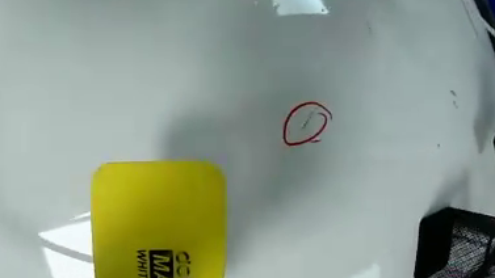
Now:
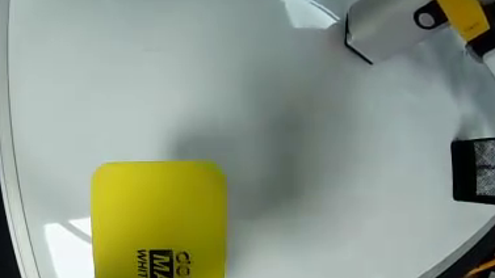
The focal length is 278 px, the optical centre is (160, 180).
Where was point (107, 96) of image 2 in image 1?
[5, 238]
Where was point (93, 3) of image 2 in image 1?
out of view
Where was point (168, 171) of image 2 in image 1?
moved
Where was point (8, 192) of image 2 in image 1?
out of view
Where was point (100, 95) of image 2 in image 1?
[0, 237]
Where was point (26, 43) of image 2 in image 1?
out of view
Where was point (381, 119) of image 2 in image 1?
[316, 229]
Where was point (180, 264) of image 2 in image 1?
moved
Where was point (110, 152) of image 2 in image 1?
out of view
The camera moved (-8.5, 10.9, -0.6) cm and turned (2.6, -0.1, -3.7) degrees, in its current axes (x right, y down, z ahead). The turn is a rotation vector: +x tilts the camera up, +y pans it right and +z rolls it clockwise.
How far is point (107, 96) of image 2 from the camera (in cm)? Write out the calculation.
Same point in image 1: (5, 238)
Lens distortion: too large to triangulate
Depth ≈ 19.5 cm
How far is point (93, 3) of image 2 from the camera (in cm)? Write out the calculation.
Same point in image 1: out of view, so can't triangulate
Depth ≈ 19.4 cm
